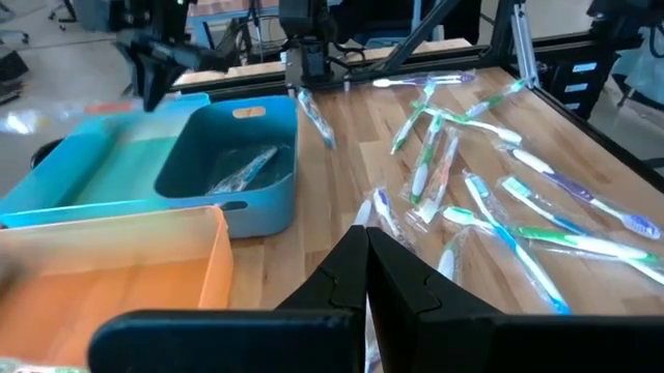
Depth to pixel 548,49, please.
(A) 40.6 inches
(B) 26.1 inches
B
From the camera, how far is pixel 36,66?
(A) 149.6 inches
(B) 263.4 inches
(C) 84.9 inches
A
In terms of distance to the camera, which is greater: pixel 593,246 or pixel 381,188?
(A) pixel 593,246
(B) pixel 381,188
B
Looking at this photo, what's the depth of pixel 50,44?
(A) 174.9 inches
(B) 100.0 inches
A
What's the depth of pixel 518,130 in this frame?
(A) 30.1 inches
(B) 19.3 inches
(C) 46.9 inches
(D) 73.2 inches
B
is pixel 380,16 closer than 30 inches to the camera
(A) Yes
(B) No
B
